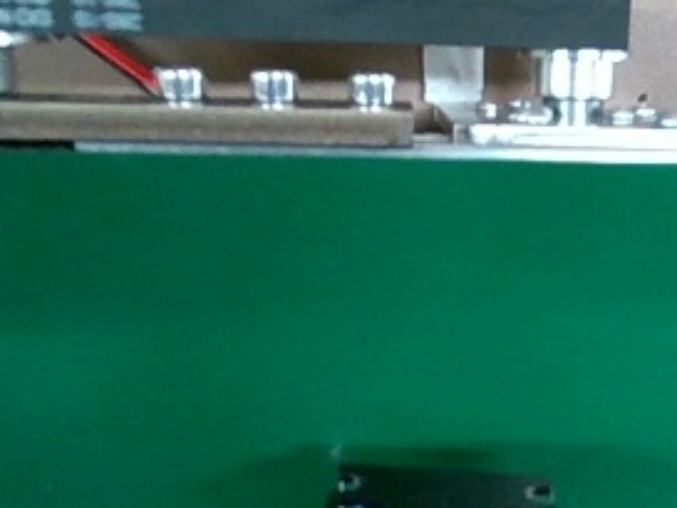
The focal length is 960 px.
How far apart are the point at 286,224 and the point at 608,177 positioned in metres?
0.050

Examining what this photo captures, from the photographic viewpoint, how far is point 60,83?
21.7 cm

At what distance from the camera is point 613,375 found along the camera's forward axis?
15.4 centimetres

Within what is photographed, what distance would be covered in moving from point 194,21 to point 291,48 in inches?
2.22

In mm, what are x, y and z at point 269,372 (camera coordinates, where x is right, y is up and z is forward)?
(-11, -19, 157)

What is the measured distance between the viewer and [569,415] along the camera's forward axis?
0.513 feet

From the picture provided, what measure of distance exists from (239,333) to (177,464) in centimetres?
2.5

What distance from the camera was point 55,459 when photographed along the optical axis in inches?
6.43

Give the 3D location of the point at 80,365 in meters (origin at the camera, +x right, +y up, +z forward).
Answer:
(-0.040, -0.018, 0.159)

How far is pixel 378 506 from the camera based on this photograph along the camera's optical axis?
14.2 cm

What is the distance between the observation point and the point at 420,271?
15.2 cm

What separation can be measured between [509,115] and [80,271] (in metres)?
0.075

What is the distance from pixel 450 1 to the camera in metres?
0.165

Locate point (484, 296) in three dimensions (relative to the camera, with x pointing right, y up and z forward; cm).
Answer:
(2.3, -0.7, 15.2)

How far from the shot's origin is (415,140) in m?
0.156

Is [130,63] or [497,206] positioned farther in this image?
[130,63]

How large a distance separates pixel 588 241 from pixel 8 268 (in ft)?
0.292

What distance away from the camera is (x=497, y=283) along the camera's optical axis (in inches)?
5.98

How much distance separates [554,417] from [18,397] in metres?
0.086

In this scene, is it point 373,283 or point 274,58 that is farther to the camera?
point 274,58
